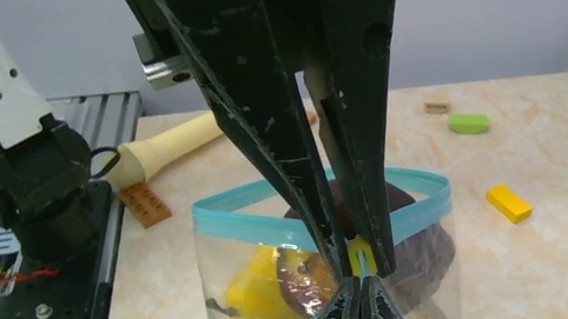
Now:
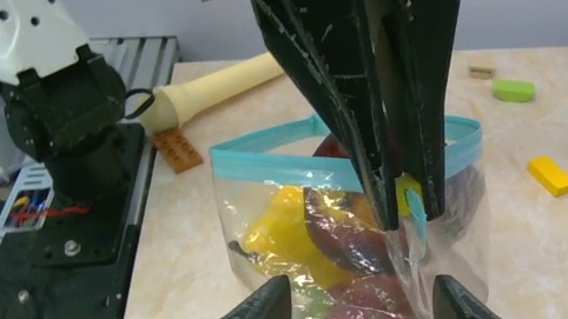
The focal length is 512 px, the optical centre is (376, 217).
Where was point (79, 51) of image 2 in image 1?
[42, 120]
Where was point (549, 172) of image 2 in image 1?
[507, 200]
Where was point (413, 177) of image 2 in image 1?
[364, 239]
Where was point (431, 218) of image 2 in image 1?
[384, 276]
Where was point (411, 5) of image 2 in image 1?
[343, 95]
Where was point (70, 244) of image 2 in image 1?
[41, 307]
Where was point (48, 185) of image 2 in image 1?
[16, 249]
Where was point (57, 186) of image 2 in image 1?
[25, 250]
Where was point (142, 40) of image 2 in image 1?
[104, 97]
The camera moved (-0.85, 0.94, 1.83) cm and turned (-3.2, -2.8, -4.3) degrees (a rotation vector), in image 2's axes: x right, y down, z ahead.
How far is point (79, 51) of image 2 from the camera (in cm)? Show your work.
Match in image 1: (42, 120)
Lens distortion: small
Without the rotation = (42, 120) rotated by (3.2, 2.8, 4.3) degrees = (81, 70)
Shift in y = 70 − 51 = 19 px
Pixels from centre = 70 − 217 = -147 px
Depth = (focal length × move down − pixels from centre × move ahead) ÷ shift = (512 × 0.94 − (-147) × 1.83) ÷ 19 = (481.28 − (-269.01)) ÷ 19 = 750.29 ÷ 19 = 39.5 cm
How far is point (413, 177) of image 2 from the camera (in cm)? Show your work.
Match in image 1: (364, 239)
Lens distortion: small
Without the rotation = (364, 239) rotated by (3.2, 2.8, 4.3) degrees = (388, 210)
Shift in y = 210 − 177 = 33 px
Pixels from centre = 210 − 217 = -7 px
Depth = (focal length × move down − pixels from centre × move ahead) ÷ shift = (512 × 0.94 − (-7) × 1.83) ÷ 33 = (481.28 − (-12.81)) ÷ 33 = 494.09 ÷ 33 = 15.0 cm
